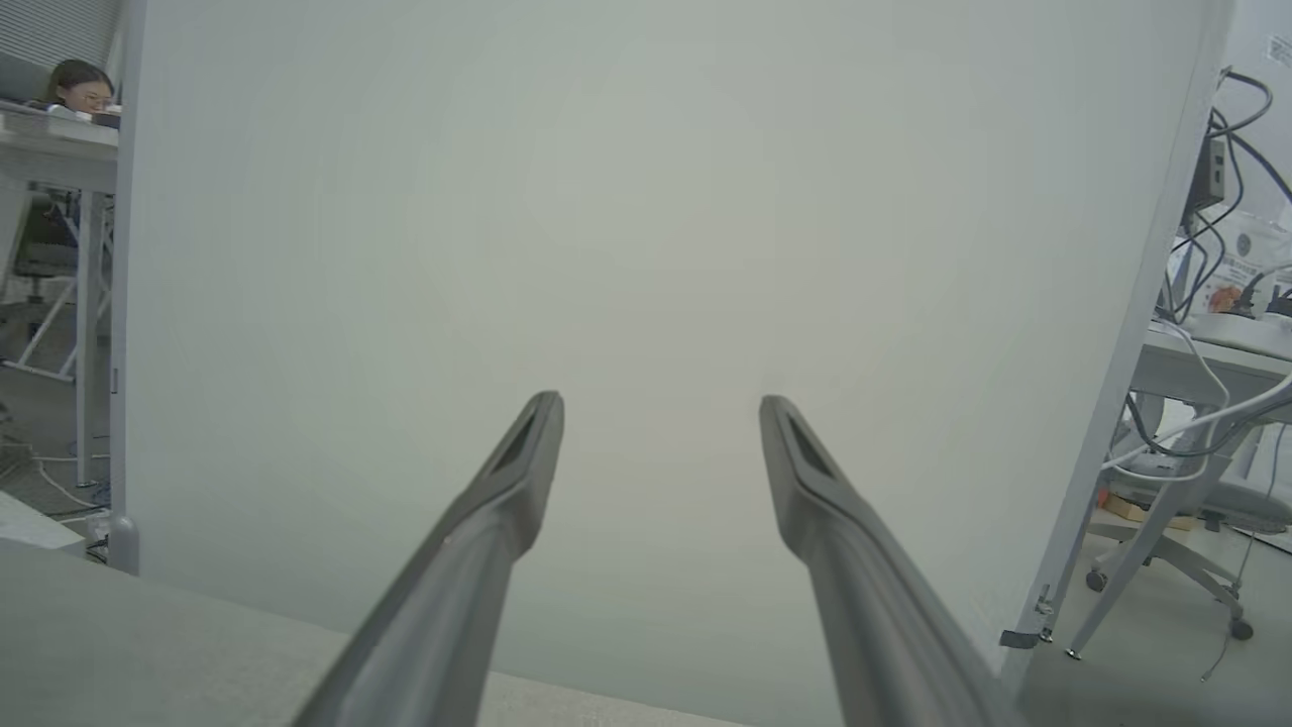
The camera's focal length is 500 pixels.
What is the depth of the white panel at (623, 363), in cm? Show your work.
Actual size ~ 118.0 cm
Edge pixels: (126, 363), (1135, 363)
Apparent size = 1135 - 126 = 1009 px
Distance from the camera = focal length * actual size / apparent size = 500 * 118.0 / 1009 = 58.5 cm
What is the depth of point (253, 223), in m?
0.603
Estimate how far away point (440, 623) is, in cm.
6.1
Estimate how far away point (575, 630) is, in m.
0.607
